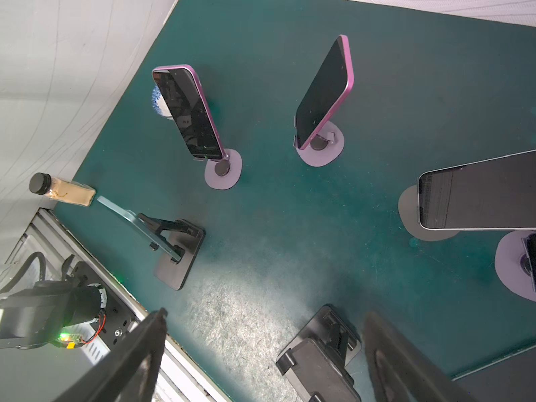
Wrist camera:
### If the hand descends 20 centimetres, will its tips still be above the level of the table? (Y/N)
Y

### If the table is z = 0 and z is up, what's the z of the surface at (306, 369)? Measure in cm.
9.6

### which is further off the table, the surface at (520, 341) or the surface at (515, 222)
surface at (515, 222)

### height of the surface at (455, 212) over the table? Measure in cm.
8.1

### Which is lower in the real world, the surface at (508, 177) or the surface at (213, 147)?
surface at (213, 147)

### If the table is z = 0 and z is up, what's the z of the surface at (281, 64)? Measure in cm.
0.0

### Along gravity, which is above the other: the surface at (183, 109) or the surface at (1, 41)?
surface at (1, 41)

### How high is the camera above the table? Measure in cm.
39.8

